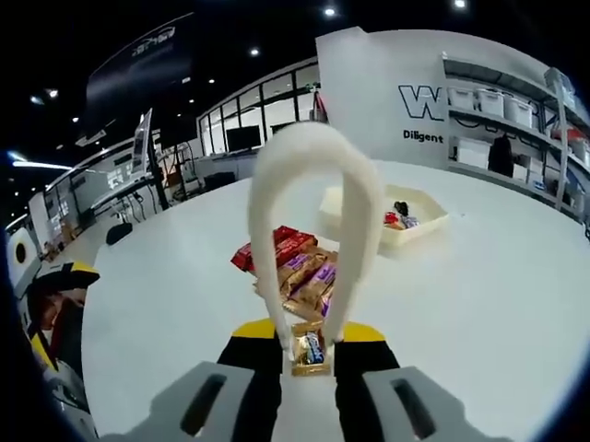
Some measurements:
Operator: How far into the scene is the spot at pixel [458, 262], counting from the camera (centimeters)? Number only.
Robot: 19.5
Operator: how far away is the candy bar near [308, 349] from the camera in this shot
Use centimeters. Number only.
Robot: 11.6
Operator: Looking at this photo, what's the depth of the spot at pixel [270, 84] (centimeters)? Number only.
Robot: 323.2
Operator: Checking: how far is the spot at pixel [405, 325] from my camera right now (centimeters)? Number only.
Robot: 14.0
Operator: Estimate how far from the lens the spot at pixel [223, 146] is. Use centimeters. Number only.
Robot: 474.6
Operator: Estimate the distance from the camera to the spot at pixel [174, 248]. Use centimeters. Number only.
Robot: 28.7
Operator: For this photo, is the spot at pixel [218, 157] or the spot at pixel [418, 317] closer to the camera?
Robot: spot at pixel [418, 317]
Operator: Distance of the spot at pixel [218, 157] relative to the spot at pixel [223, 146] (centimeters)? Number only.
Robot: 283.1
